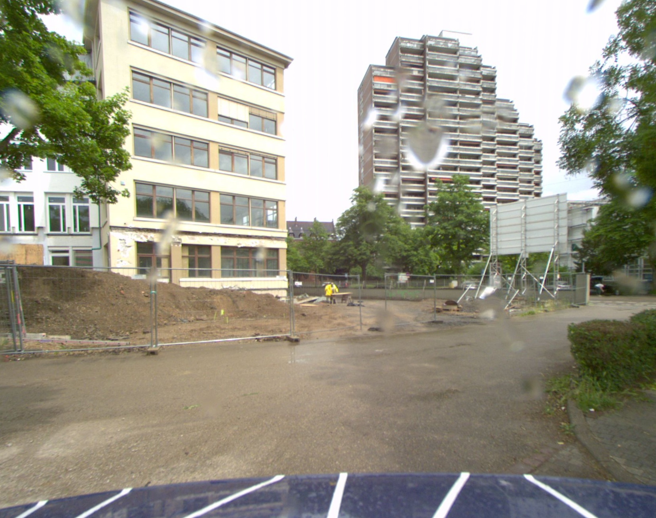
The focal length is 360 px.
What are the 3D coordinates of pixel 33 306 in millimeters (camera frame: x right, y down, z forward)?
(-9115, 1526, 11587)

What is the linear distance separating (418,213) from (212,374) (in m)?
75.7

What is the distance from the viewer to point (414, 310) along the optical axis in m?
22.7

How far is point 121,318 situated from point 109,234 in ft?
47.3

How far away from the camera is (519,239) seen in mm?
23857

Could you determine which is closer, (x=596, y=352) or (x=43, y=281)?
(x=596, y=352)

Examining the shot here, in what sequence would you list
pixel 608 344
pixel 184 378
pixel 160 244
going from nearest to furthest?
pixel 608 344, pixel 184 378, pixel 160 244

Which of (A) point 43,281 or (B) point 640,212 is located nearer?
(B) point 640,212

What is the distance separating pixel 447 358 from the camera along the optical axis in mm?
8304

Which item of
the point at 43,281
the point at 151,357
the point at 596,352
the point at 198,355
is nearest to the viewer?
the point at 596,352

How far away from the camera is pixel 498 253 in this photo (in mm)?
24947

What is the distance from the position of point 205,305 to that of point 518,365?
47.1 feet

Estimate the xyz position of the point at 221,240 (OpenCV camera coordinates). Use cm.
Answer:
(-820, -132, 2892)

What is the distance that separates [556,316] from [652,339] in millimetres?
13446

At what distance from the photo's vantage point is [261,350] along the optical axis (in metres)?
9.51

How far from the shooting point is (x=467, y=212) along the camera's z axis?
1230 inches

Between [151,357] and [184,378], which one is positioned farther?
[151,357]

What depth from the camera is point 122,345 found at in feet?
33.5

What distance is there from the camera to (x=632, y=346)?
4.75m

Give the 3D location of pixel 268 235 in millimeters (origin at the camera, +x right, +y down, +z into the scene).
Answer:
(-4917, -1890, 31250)

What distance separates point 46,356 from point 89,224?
32.7 meters

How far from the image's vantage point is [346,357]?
826cm

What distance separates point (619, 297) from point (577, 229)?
2108 centimetres
